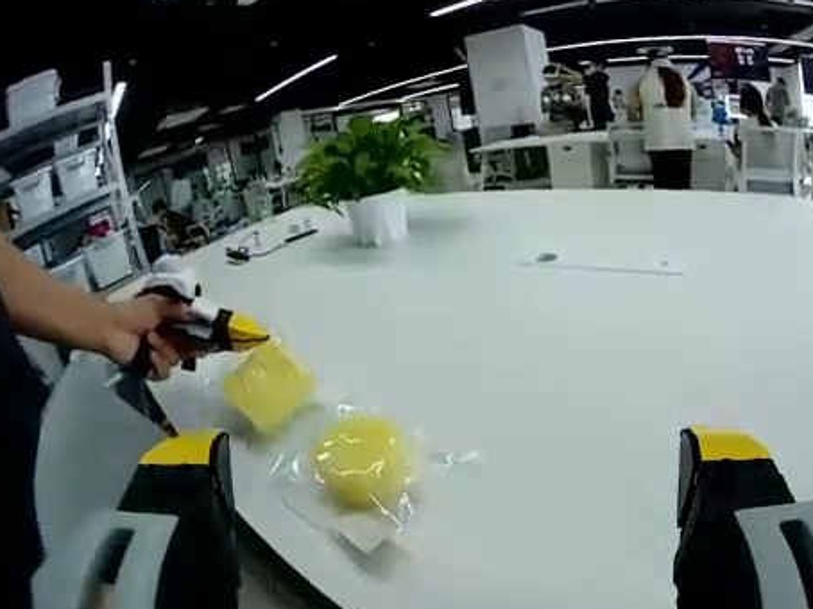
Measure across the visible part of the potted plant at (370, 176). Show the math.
Actual size ≈ 29.4 cm
Edges: (341, 213), (416, 119)
Size in the image = √((416 − 341)² + (213 − 119)²) = 120 px
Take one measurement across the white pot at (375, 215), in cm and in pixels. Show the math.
Actual size ≈ 13.4 cm
Edges: (353, 226), (405, 214)
Size in the image = √((405 − 353)² + (226 − 214)²) = 53 px
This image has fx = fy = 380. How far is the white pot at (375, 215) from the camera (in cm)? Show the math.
Depth = focal length × actual size / size in the image = 380 × 13.4 / 53 = 96.1 cm
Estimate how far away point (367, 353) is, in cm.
47.4
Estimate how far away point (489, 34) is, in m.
4.991
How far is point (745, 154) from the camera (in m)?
1.838
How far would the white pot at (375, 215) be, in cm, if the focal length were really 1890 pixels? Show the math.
Depth = focal length × actual size / size in the image = 1890 × 13.4 / 53 = 477.8 cm
